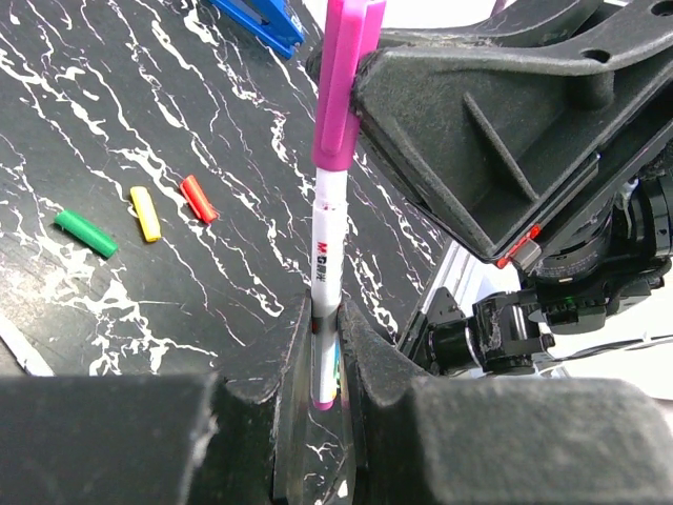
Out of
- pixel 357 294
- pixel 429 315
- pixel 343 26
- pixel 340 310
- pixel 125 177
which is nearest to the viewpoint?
pixel 343 26

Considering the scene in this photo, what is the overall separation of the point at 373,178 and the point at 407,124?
18.78 inches

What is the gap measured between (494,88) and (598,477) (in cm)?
10.8

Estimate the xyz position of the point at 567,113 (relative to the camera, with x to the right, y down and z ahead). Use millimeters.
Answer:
(80, -47, 137)

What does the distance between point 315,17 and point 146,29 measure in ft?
1.02

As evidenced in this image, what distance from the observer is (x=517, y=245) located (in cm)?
14.2

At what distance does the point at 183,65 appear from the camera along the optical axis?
1.311 feet

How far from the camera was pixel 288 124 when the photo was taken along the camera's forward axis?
482 mm

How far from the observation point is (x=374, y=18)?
0.285 ft

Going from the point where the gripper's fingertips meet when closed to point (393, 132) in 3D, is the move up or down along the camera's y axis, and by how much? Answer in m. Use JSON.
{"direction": "up", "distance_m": 0.049}

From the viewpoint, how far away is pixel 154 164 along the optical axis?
341 millimetres

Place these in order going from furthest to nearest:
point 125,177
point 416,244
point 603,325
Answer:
1. point 416,244
2. point 125,177
3. point 603,325

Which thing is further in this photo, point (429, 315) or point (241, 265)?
point (429, 315)

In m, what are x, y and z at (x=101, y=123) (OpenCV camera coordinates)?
(-0.178, -0.103, 0.320)

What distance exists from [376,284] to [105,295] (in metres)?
0.30

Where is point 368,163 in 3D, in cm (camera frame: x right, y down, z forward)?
(5.5, -12.7, 57.6)

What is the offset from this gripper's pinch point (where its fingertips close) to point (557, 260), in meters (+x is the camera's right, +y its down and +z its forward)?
(0.121, -0.016, 0.064)

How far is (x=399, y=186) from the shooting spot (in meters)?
0.16

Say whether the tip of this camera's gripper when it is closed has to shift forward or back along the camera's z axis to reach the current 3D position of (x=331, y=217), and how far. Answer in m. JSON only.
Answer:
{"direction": "back", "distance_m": 0.021}

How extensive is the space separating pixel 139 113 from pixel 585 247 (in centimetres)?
34.3

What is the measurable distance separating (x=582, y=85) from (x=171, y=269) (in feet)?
0.94

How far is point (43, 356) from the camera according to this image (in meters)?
0.24

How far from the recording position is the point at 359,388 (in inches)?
2.77

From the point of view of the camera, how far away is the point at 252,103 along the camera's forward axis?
45.0 cm

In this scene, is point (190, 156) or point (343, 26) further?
point (190, 156)

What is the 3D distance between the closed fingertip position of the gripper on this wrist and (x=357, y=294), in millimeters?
321

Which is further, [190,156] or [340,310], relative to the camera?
[190,156]
